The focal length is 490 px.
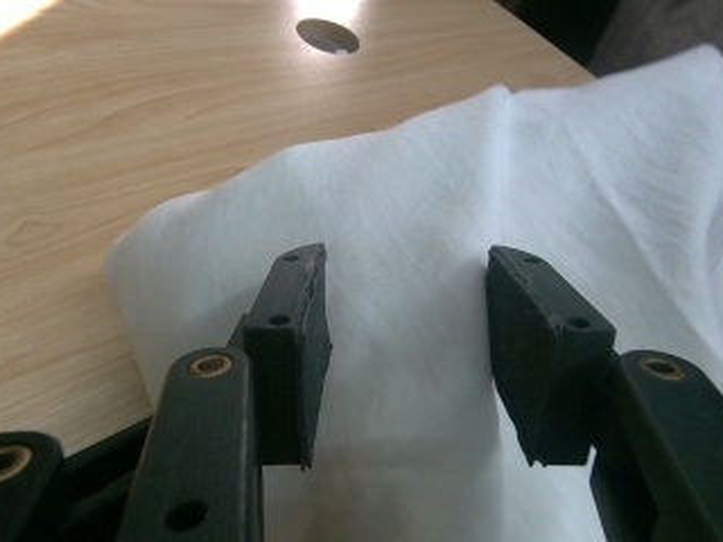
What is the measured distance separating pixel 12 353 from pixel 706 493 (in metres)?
0.202

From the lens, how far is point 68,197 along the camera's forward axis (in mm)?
220

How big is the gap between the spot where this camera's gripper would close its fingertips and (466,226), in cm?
3.3

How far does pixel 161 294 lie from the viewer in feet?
0.521

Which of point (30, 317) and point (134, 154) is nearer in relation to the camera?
point (30, 317)

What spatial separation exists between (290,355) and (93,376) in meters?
0.134

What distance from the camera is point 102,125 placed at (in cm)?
25.3

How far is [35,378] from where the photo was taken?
17.0cm

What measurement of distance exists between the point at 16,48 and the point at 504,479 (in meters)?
0.327

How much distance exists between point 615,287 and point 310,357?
124 millimetres

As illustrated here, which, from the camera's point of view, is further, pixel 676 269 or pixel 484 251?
pixel 676 269

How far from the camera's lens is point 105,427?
0.548ft

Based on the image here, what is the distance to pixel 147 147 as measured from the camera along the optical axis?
9.95 inches

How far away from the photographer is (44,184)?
0.221 m

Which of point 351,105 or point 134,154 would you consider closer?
point 134,154

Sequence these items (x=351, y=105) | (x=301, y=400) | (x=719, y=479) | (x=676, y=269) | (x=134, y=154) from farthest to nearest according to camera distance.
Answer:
(x=351, y=105) > (x=134, y=154) > (x=676, y=269) > (x=301, y=400) > (x=719, y=479)

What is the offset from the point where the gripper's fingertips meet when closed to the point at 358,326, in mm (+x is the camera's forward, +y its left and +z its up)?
(7, 10, -6)

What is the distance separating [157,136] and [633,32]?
1.237 m

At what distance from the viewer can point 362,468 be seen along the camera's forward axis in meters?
0.104

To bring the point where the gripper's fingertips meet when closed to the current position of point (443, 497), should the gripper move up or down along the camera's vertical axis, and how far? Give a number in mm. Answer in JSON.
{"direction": "down", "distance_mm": 37}

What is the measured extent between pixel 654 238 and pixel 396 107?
0.714 ft

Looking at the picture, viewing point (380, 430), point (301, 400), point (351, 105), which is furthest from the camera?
point (351, 105)

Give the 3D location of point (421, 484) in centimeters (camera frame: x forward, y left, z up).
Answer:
(9.8, -1.2, -4.3)

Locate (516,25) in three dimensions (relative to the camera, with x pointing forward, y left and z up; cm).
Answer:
(50.2, -15.9, 25.2)

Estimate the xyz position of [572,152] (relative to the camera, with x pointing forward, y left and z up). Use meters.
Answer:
(0.176, -0.076, 0.043)

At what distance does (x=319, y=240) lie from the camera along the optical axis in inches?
5.61

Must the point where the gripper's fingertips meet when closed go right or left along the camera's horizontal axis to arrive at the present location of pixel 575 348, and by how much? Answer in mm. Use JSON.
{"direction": "right", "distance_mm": 23}
